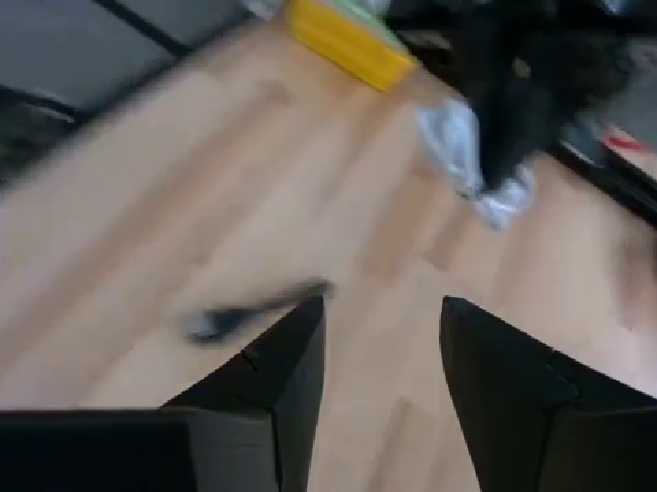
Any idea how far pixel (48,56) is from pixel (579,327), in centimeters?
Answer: 55.0
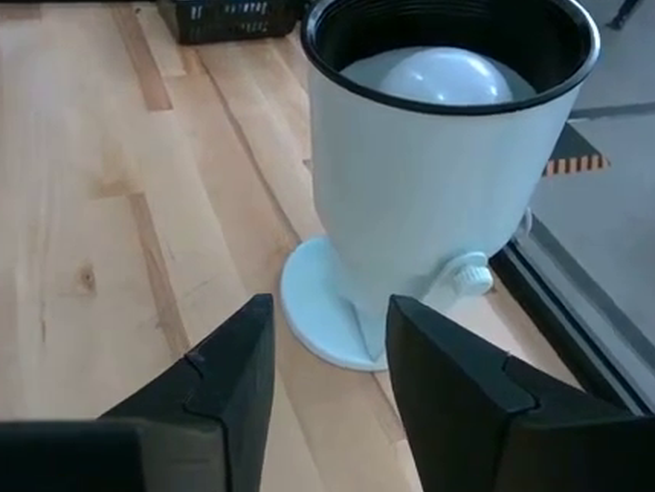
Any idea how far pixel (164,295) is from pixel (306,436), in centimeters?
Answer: 11.9
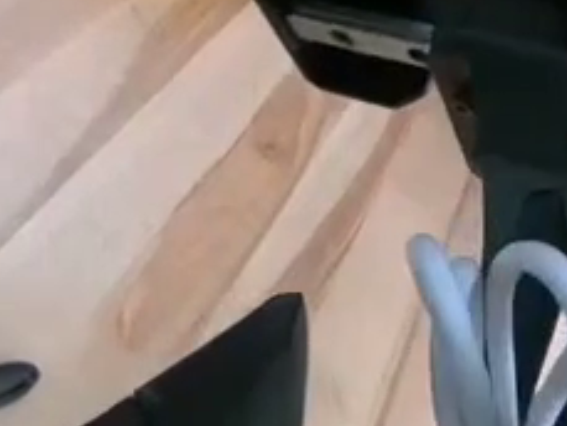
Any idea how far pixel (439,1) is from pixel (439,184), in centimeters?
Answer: 37.4
